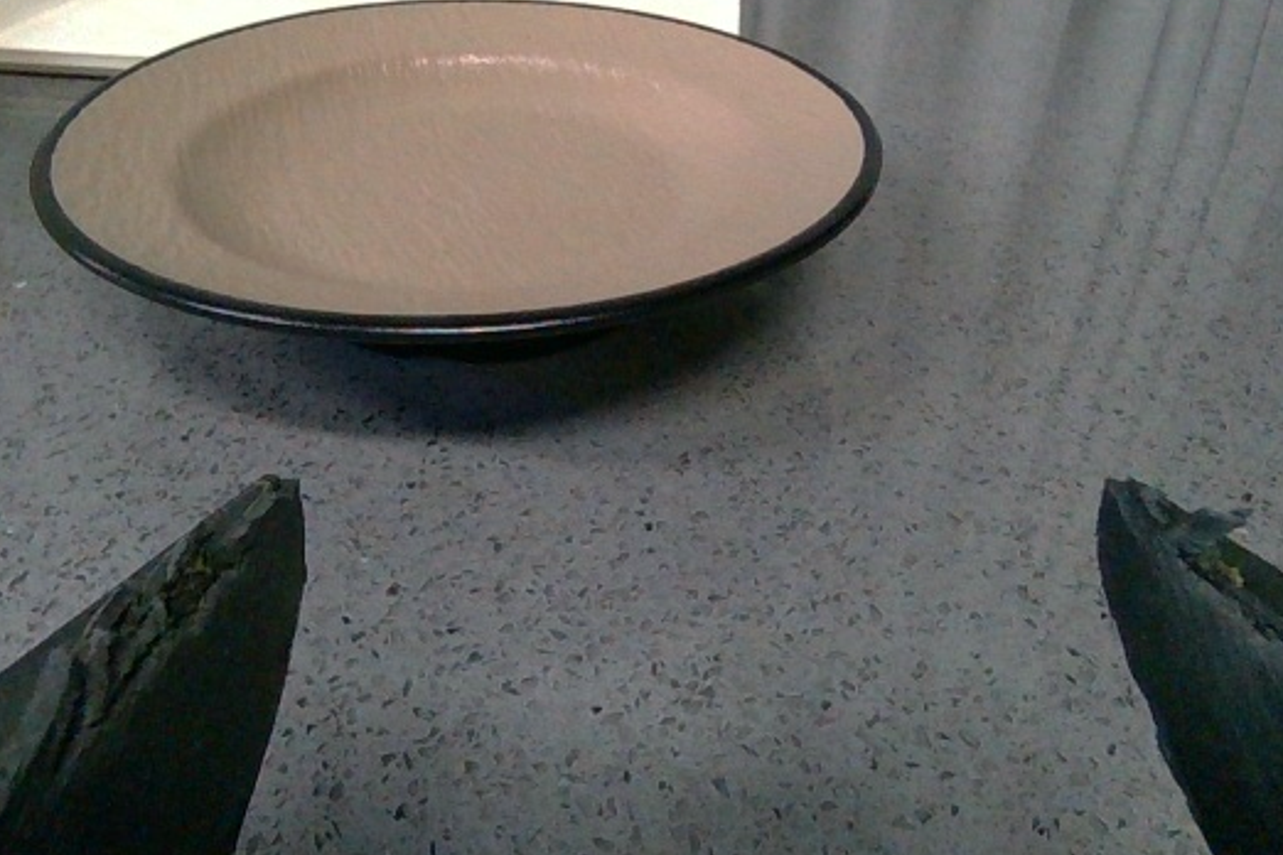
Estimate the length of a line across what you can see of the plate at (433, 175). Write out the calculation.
Physical span ≈ 20.5 cm
Edges: (33, 173), (878, 173)
Span in pixels = 878 - 33 = 845 px
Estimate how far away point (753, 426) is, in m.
0.234
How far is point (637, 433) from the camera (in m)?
0.230
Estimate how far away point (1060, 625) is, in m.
0.184
